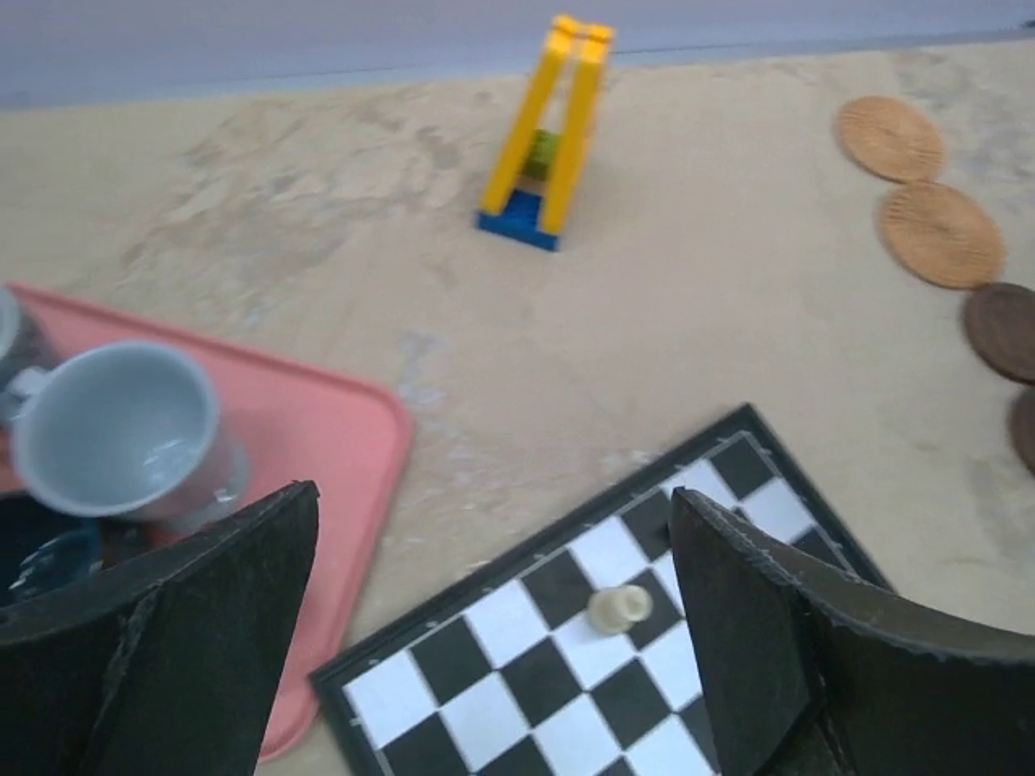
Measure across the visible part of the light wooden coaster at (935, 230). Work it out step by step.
True size ~ 11.1 cm
Opposite edges: (885, 197), (999, 274)
Apparent size = sqrt((999 - 885)**2 + (274 - 197)**2) = 138 px
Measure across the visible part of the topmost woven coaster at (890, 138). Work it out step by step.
True size ~ 10.1 cm
Opposite edges: (840, 113), (941, 164)
Apparent size = sqrt((941 - 840)**2 + (164 - 113)**2) = 113 px
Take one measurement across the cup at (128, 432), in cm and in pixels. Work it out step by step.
True size ~ 8.7 cm
Opposite edges: (124, 341), (132, 519)
Apparent size = sqrt((132 - 124)**2 + (519 - 341)**2) = 178 px
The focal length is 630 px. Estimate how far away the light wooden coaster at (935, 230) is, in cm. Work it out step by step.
Depth = focal length * true size / apparent size = 630 * 11.1 / 138 = 50.7 cm
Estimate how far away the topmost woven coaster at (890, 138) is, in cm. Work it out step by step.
Depth = focal length * true size / apparent size = 630 * 10.1 / 113 = 56.3 cm
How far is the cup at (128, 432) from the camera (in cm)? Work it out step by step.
Depth = focal length * true size / apparent size = 630 * 8.7 / 178 = 30.8 cm
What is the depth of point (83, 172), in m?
0.46
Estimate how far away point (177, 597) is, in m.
0.09
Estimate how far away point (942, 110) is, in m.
0.59
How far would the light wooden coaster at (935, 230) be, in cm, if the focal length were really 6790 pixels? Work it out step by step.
Depth = focal length * true size / apparent size = 6790 * 11.1 / 138 = 546.2 cm
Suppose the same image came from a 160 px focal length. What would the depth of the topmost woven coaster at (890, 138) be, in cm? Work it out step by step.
Depth = focal length * true size / apparent size = 160 * 10.1 / 113 = 14.3 cm
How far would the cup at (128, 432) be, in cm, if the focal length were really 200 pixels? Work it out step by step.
Depth = focal length * true size / apparent size = 200 * 8.7 / 178 = 9.8 cm
